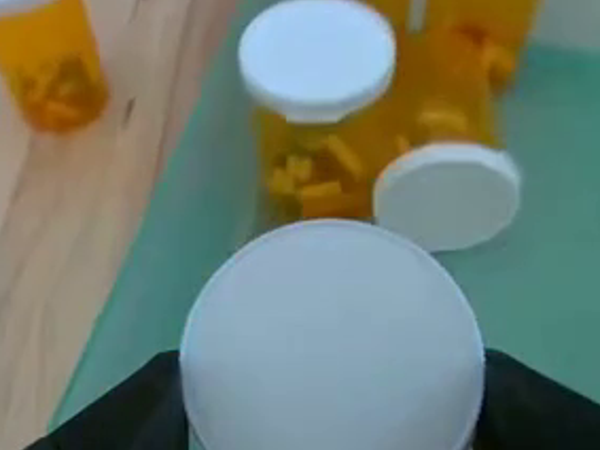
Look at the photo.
the round white cap at (446, 192) measured width	44mm
estimated depth of the round white cap at (446, 192)	210mm
